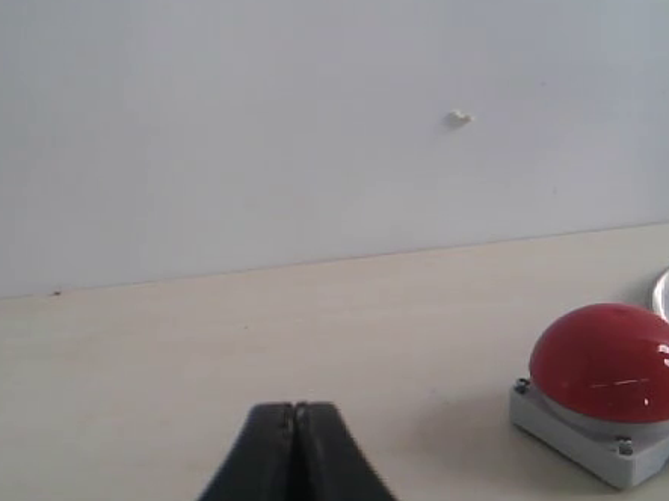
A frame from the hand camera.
The fingertips would draw level with the red button at 613,368 after a forward move of 253 millimetres.
The lateral correction needed for the red button at 613,368 is to the right.
